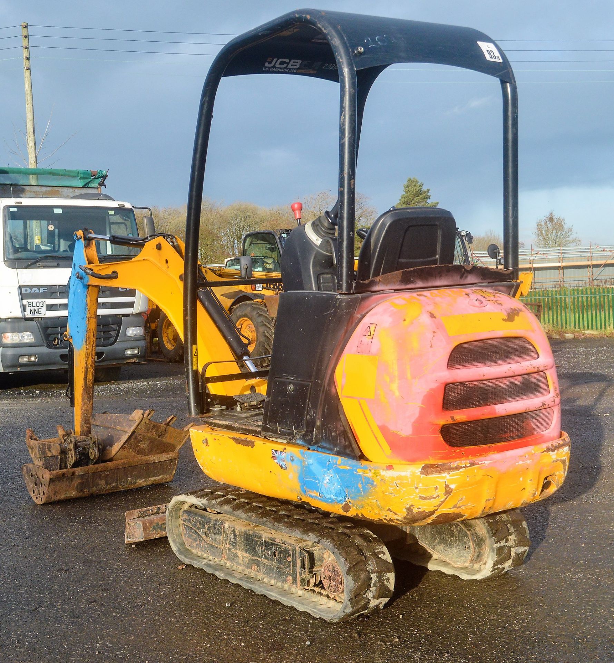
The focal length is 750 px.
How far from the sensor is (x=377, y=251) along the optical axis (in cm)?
335

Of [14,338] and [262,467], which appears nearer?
[262,467]

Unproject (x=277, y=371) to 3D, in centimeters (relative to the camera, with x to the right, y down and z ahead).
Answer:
(-14, 19, 362)

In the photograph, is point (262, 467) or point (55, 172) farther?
point (55, 172)

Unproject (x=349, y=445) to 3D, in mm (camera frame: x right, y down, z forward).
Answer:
(183, 488, 3203)

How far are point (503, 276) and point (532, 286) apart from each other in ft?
102

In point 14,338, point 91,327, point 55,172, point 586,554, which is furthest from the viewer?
point 55,172

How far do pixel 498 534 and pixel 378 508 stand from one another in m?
0.97

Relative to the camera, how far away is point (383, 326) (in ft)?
10.2

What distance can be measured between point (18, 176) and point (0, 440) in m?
6.56

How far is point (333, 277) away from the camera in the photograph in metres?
3.74

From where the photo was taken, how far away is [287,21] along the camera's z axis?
346cm

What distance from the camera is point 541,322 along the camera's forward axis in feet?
73.5

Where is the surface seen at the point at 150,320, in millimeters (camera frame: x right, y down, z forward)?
(-3253, -226, 15594)

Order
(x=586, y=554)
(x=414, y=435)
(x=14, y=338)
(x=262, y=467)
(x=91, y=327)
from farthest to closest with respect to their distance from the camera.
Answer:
(x=14, y=338) → (x=91, y=327) → (x=586, y=554) → (x=262, y=467) → (x=414, y=435)

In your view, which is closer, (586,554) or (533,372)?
(533,372)

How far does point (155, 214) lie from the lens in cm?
2627

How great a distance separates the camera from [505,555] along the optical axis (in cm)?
379

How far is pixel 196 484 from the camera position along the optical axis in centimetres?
598

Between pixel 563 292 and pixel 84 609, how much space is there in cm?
2159

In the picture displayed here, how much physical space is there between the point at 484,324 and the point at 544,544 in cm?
201

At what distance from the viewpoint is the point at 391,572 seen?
3.43m

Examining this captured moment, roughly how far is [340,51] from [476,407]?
1626mm
